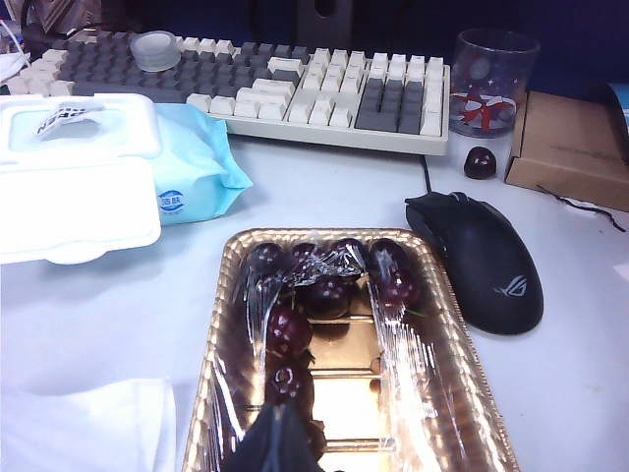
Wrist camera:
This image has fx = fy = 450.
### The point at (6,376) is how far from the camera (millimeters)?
The depth is 232 mm.

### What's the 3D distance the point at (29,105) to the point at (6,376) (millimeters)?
Best guess: 200 mm.

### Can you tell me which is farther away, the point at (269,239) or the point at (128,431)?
The point at (269,239).

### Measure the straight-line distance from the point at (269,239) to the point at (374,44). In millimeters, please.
approx 357 mm

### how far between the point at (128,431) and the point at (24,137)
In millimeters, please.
They're about 220 mm apart.

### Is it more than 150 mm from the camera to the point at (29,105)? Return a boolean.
True

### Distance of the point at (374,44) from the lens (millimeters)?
I'd say 546 mm.

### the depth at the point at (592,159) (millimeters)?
The depth is 402 mm.

